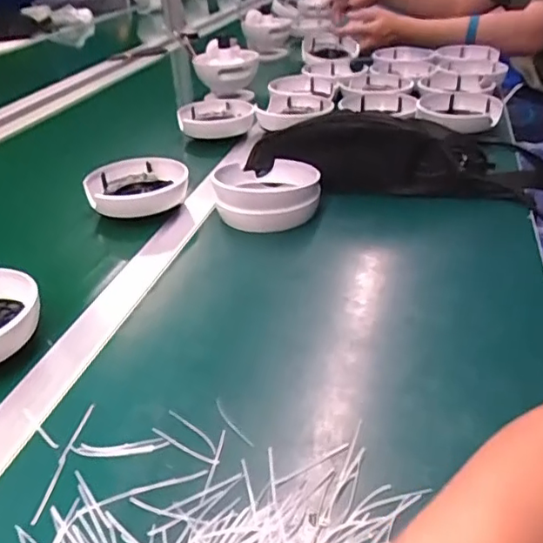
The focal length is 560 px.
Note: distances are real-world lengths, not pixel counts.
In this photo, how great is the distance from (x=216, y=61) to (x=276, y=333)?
752 millimetres

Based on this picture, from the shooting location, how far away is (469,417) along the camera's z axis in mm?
376

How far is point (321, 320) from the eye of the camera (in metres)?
0.464

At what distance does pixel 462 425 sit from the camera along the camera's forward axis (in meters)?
0.368

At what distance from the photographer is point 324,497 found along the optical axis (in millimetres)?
320

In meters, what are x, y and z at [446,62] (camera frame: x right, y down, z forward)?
(0.345, -0.412, 1.107)

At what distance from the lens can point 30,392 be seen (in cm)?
41.5

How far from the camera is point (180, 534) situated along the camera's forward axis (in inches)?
11.95

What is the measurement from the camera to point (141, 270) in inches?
23.14

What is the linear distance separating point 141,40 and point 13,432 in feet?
7.786

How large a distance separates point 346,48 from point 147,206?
771 mm

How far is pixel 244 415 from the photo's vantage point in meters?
0.374

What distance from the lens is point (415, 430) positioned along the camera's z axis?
365 millimetres

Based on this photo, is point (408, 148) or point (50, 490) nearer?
point (50, 490)

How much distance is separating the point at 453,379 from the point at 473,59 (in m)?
0.915

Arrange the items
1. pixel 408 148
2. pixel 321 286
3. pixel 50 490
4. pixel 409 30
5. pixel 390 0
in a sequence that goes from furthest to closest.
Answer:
pixel 390 0
pixel 409 30
pixel 408 148
pixel 321 286
pixel 50 490

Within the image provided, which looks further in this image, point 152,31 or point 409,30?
point 152,31

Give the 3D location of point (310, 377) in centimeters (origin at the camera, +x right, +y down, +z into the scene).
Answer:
(2.8, 7.7, 40.8)

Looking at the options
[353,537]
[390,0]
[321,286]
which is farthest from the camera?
[390,0]

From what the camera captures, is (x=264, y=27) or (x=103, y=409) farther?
(x=264, y=27)

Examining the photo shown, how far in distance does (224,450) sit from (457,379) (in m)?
0.174

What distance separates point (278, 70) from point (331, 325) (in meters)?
1.192

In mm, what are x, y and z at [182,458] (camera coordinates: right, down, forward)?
(-55, 116, 350)
